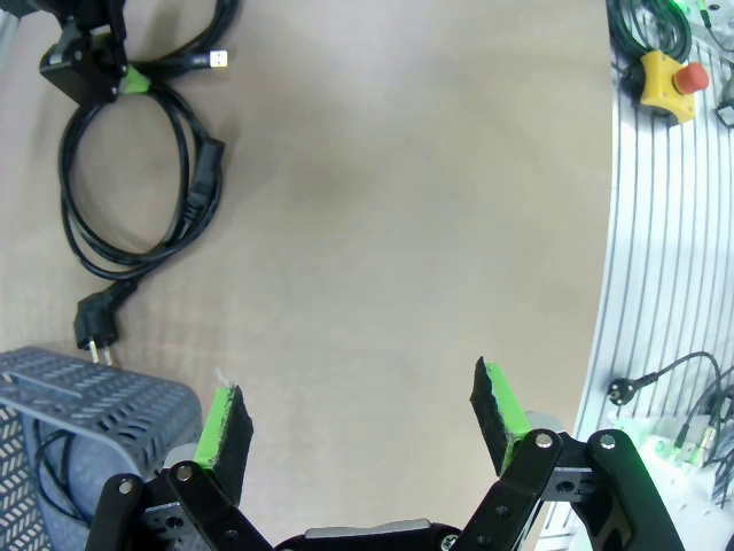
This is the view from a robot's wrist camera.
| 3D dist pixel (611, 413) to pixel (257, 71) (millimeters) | 553 |
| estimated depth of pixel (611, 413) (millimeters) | 462 |
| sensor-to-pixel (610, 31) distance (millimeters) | 420 |
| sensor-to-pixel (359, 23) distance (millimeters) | 283 |
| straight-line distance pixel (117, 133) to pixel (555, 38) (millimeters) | 375 |
